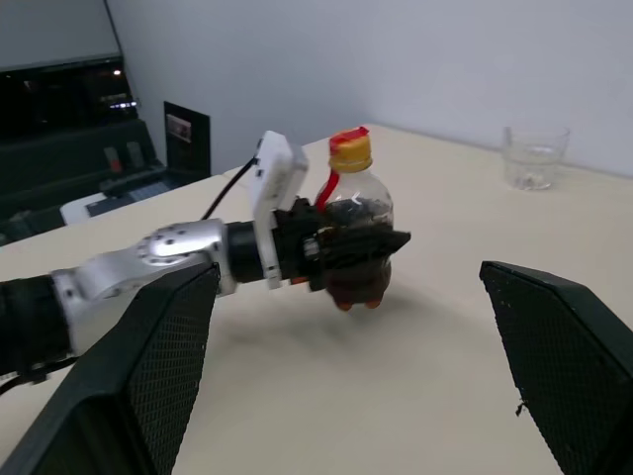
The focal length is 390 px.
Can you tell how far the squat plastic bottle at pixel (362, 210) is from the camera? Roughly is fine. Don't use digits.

twenty-nine centimetres

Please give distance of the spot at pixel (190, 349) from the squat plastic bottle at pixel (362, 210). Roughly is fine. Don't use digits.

twenty-two centimetres

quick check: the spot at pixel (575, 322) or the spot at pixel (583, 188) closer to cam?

the spot at pixel (575, 322)

